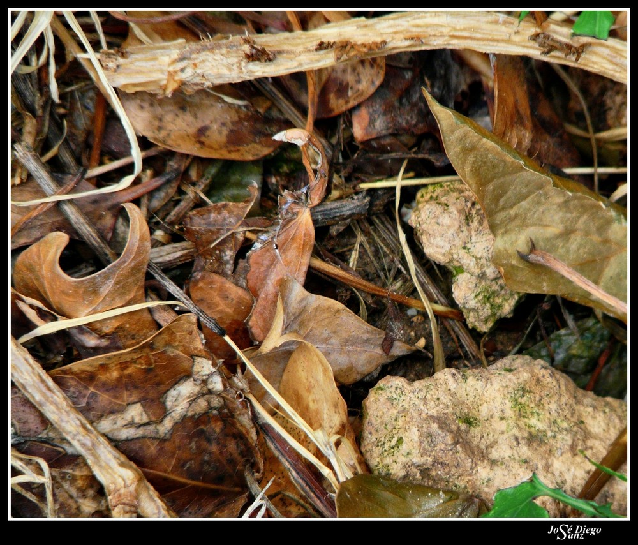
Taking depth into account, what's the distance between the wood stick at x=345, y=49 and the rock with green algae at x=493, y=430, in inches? About 4.8 inches.
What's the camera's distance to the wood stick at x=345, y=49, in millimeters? About 210 millimeters.
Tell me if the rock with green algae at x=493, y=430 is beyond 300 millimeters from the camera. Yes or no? No.
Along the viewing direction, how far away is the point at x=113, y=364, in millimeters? About 199 millimeters.
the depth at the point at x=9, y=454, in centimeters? About 19.3 centimeters.
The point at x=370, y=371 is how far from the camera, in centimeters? About 21.7 centimeters.
